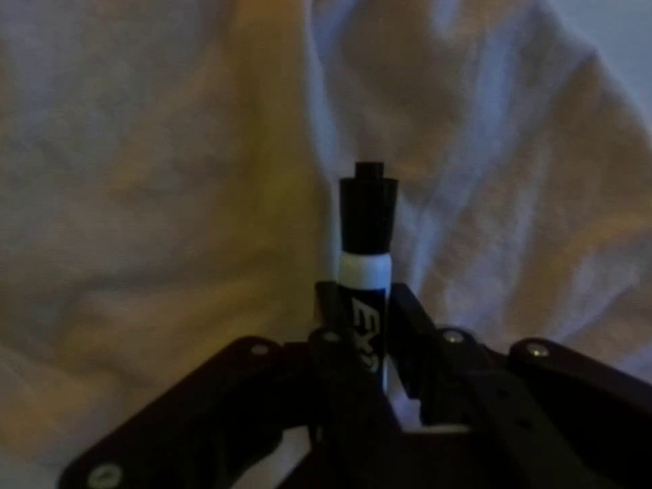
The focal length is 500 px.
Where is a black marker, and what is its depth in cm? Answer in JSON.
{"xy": [368, 191], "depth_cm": 14.4}
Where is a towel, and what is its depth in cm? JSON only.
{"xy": [90, 167], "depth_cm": 18.0}
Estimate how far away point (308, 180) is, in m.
0.177
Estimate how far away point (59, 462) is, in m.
0.215
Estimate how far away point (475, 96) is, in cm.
17.0
